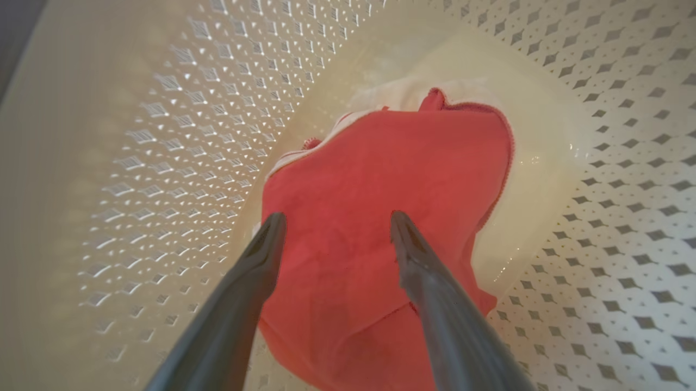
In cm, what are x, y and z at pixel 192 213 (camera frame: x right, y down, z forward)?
(-8.7, 1.4, 15.0)

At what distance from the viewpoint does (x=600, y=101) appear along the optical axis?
0.14 meters

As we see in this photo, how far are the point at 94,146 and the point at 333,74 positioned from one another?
0.13 m

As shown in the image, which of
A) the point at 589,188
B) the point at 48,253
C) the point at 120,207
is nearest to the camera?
the point at 48,253

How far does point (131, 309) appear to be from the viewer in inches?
5.06

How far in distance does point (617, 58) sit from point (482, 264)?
0.13m

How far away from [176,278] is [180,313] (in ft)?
0.07

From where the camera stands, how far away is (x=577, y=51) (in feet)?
0.42

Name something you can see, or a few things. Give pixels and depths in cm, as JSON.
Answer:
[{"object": "basket", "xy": [163, 136], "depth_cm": 11.5}]

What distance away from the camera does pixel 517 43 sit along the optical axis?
14.7 centimetres

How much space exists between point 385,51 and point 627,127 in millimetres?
143

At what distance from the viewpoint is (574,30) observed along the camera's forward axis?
0.395ft

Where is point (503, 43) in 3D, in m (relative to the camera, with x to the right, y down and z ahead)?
(0.092, -0.085, 0.152)

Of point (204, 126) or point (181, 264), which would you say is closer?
point (204, 126)

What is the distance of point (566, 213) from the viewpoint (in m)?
0.17

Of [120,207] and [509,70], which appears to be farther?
[509,70]

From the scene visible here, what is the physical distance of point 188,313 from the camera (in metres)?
0.16

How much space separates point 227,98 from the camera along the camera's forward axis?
13.0 centimetres
